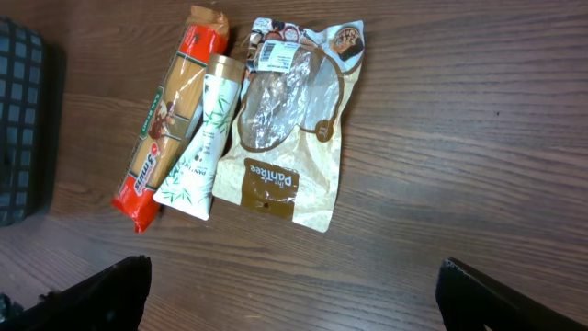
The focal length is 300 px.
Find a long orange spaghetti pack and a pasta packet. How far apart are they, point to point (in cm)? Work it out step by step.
Long orange spaghetti pack: at (175, 114), depth ≈ 35.9 cm
Pasta packet: at (277, 178), depth ≈ 34.5 cm
Difference in the image plane ≈ 14.6 cm
Depth difference = 35.9 - 34.5 = 1.4 cm
Straight-line distance = √(difference in the image plane² + depth difference²) = √(14.6² + 1.4²) = 14.7 cm
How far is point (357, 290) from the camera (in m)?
0.321
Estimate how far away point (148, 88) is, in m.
0.472
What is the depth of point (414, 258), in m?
0.300
